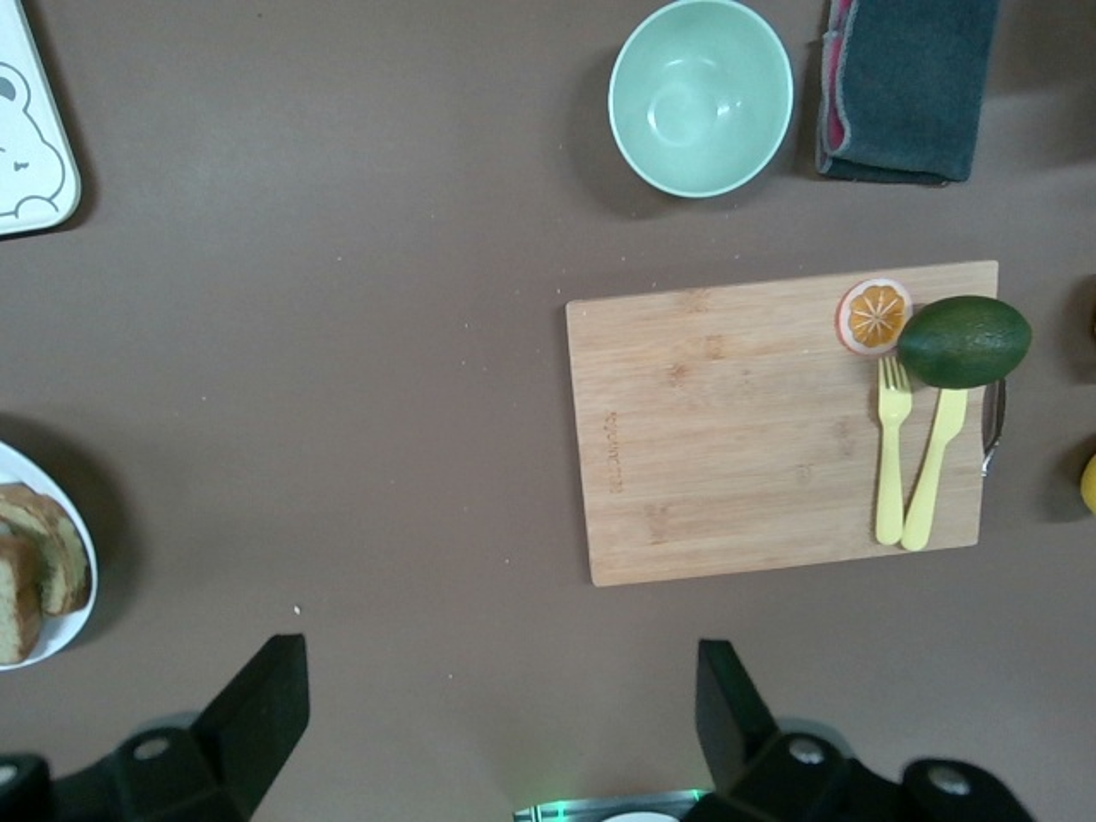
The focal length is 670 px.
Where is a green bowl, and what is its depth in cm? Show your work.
Pixel: (702, 76)
Edges: (608, 98), (792, 98)
Apparent size = 792 − 608 = 184 px
Physical size ≈ 11.9 cm
Depth = focal length × physical size / apparent size = 670 × 11.9 / 184 = 43.3 cm
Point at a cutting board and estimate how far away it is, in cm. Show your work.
Pixel: (728, 423)
Edges: (779, 282), (808, 563)
Apparent size = √((808 − 779)² + (563 − 282)²) = 282 px
Physical size ≈ 23.6 cm
Depth = focal length × physical size / apparent size = 670 × 23.6 / 282 = 56.1 cm
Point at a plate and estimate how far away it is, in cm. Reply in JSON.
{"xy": [17, 470], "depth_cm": 50.2}
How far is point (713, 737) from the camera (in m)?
0.132
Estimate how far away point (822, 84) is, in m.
0.457
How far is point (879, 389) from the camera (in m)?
0.511
